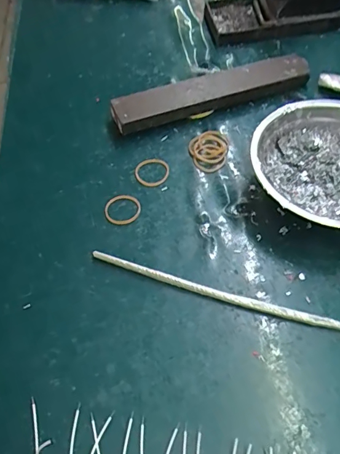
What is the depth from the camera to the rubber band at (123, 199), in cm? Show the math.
Edge pixels: (104, 210), (141, 210)
Real size across the line of sight ≈ 3.1 cm
Apparent size = 141 - 104 = 37 px
Focal length ≈ 420 px
Distance from the camera = focal length × real size / apparent size = 420 × 3.1 / 37 = 35.2 cm
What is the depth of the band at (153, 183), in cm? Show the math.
Edge pixels: (134, 172), (169, 172)
Real size across the line of sight ≈ 3.1 cm
Apparent size = 169 - 134 = 35 px
Distance from the camera = focal length × real size / apparent size = 420 × 3.1 / 35 = 37.2 cm
